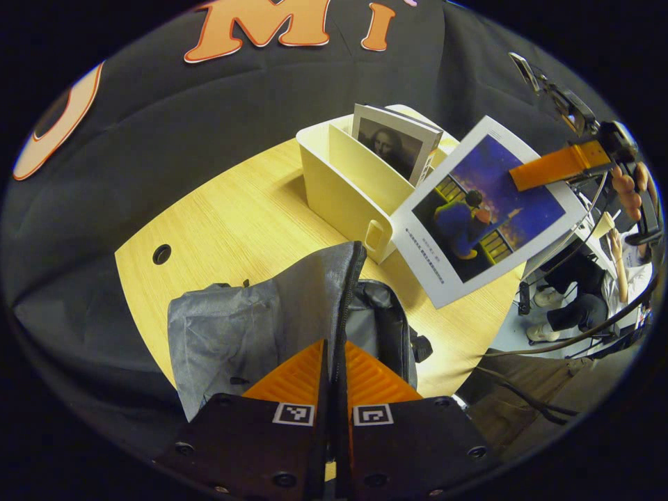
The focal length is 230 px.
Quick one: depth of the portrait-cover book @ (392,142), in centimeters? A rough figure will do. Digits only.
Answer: 34
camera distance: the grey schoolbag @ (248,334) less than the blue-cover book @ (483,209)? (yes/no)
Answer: No.
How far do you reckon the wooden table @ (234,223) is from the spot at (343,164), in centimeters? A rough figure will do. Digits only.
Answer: 27
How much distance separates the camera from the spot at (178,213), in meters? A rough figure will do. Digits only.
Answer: 0.46
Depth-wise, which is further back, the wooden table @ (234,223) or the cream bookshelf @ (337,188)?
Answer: wooden table
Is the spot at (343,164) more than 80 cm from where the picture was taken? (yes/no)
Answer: No.
